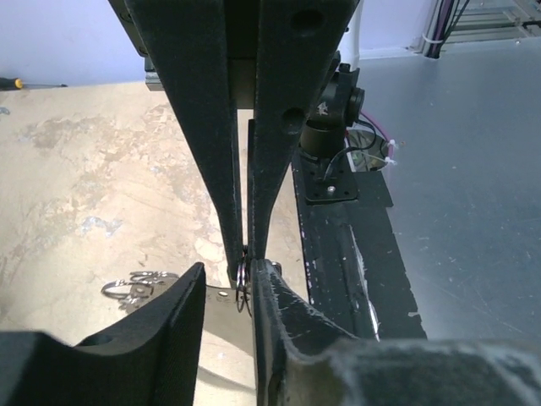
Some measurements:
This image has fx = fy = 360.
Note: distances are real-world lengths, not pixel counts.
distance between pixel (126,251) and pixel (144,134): 229 mm
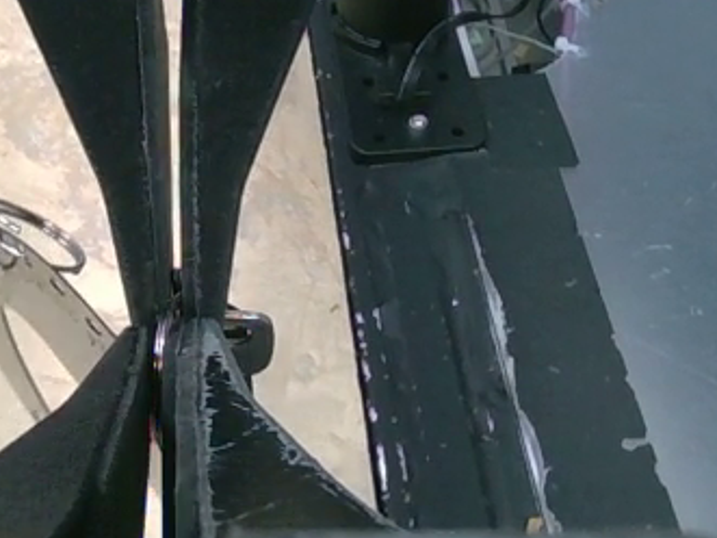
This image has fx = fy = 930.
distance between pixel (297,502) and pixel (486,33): 482 mm
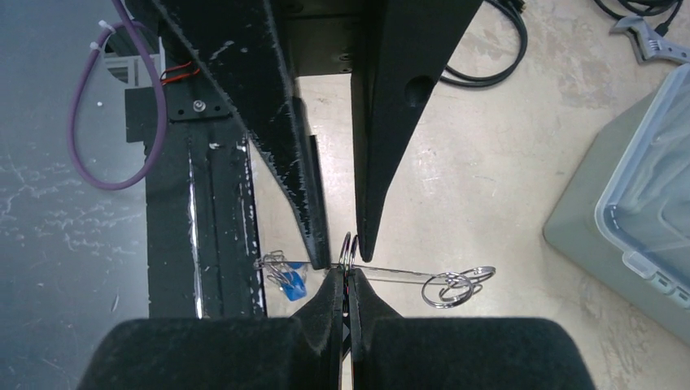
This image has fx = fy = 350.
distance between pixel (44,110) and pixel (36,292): 197 mm
